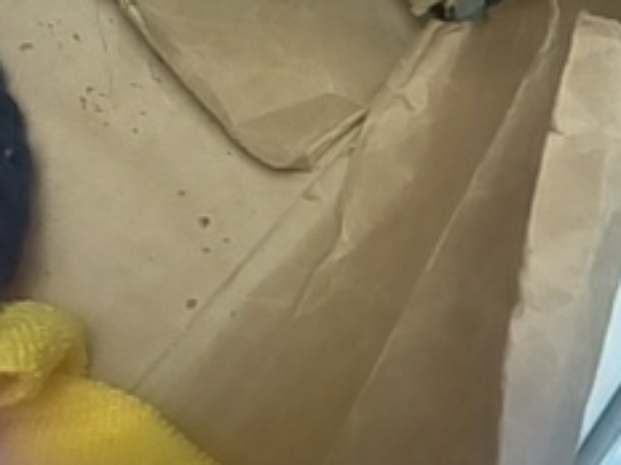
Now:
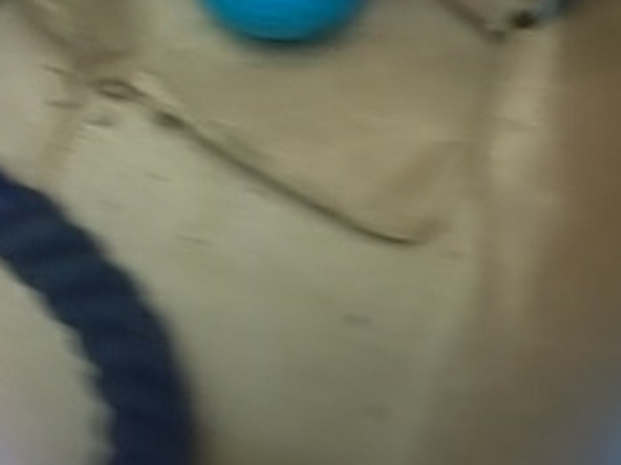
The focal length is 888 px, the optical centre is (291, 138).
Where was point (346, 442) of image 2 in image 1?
[156, 319]
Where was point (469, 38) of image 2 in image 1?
[396, 17]
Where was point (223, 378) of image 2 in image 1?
[70, 228]
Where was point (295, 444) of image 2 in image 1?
[111, 306]
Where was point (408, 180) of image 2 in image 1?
[293, 117]
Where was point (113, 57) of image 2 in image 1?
out of view
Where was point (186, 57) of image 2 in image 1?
out of view
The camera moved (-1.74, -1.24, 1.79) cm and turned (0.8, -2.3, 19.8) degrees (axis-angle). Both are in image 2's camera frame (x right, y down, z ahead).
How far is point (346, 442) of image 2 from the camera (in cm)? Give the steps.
Match in image 1: (156, 319)
Lens distortion: small
With the camera's turn undone = (156, 319) rotated by (-0.8, 2.3, -19.8) degrees = (262, 360)
Disparity in x = 262 - 346 = -84 px
Pixels from centre = 262 - 291 = -29 px
Depth = (focal length × move right - pixels from centre × move ahead) / disparity = (888 × (-1.74) - (-29) × 1.79) / (-84) = (-1545.12 - (-51.91)) / (-84) = -1493.21 / (-84) = 17.8 cm
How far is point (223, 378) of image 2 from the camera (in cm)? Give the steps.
Match in image 1: (70, 228)
Lens distortion: small
With the camera's turn undone = (70, 228) rotated by (-0.8, 2.3, -19.8) degrees = (152, 303)
Disparity in y = 303 - 378 = -75 px
Pixels from centre = 303 - 138 = 165 px
Depth = (focal length × move down - pixels from centre × move ahead) / disparity = (888 × (-1.24) - 165 × 1.79) / (-75) = (-1101.12 - 295.35) / (-75) = -1396.47 / (-75) = 18.6 cm
